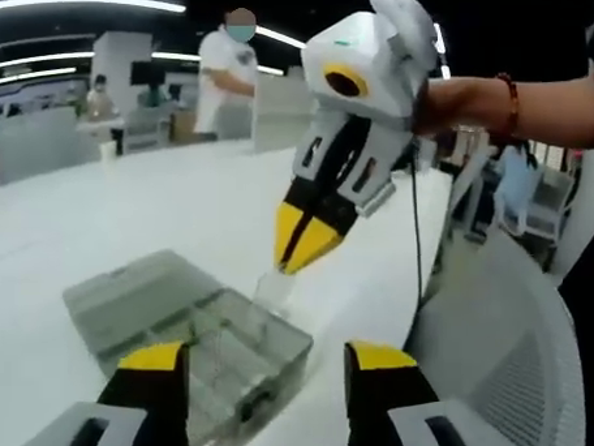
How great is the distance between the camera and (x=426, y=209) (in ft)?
2.579

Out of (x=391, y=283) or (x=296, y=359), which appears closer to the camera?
(x=296, y=359)

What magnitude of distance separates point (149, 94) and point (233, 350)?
4186 mm

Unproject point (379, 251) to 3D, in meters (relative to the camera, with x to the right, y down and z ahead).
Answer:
(0.157, 0.052, 0.505)

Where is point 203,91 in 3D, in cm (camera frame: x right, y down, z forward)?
(-51.5, -75.7, 139.4)

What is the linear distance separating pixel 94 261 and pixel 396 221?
645mm

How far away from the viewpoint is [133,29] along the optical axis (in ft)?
10.970

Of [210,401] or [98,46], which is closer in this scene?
[210,401]

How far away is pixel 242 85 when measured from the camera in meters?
1.404

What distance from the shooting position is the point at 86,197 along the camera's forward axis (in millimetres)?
554

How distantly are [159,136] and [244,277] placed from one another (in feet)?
10.088

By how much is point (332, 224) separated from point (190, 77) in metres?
5.213

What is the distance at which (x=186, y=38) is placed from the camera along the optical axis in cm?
392.4

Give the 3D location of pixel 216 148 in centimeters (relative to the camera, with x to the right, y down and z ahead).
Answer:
(-37.1, -35.5, 123.0)

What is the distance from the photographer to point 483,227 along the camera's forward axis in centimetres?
245.8

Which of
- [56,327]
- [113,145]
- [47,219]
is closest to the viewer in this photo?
[56,327]

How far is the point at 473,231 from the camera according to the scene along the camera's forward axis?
99.69 inches

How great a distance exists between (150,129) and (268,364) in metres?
3.211

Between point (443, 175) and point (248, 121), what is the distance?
3.919ft

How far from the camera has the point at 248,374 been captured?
19.1 centimetres

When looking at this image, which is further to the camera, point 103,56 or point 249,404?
point 103,56

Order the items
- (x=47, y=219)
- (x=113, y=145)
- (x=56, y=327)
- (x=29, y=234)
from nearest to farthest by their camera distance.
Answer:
(x=56, y=327) → (x=29, y=234) → (x=47, y=219) → (x=113, y=145)

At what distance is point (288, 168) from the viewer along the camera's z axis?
987 millimetres
